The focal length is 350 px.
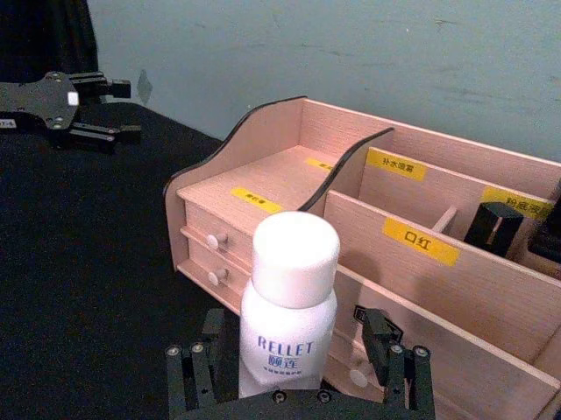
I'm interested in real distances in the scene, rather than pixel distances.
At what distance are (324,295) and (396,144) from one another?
231mm

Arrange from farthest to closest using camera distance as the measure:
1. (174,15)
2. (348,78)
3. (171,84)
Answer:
1. (171,84)
2. (174,15)
3. (348,78)

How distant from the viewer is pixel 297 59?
46.9 centimetres

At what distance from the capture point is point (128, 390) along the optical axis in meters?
0.22

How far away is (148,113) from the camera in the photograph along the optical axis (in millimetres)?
748

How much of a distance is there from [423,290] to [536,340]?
0.07 metres

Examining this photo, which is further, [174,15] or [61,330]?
[174,15]

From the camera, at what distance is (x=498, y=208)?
218 mm

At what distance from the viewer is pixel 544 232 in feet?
0.65

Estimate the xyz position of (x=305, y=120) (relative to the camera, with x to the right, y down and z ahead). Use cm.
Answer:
(3.0, -10.1, 38.7)

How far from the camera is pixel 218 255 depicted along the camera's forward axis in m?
0.28

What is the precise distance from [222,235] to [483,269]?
180mm

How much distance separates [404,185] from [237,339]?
0.18 meters

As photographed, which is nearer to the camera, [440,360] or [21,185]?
[440,360]

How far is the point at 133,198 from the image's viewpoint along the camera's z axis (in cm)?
43.6

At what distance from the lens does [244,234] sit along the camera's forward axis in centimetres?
25.6

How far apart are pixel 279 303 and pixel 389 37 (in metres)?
0.35

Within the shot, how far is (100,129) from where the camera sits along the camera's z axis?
1.017 ft

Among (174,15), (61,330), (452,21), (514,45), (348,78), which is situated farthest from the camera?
(174,15)

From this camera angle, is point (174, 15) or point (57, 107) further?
point (174, 15)

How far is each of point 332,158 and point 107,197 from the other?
0.28 metres

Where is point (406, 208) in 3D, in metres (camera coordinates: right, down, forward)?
(0.107, -0.001, 0.288)

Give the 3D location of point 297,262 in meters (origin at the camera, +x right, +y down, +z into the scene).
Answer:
(0.007, 0.019, 0.125)
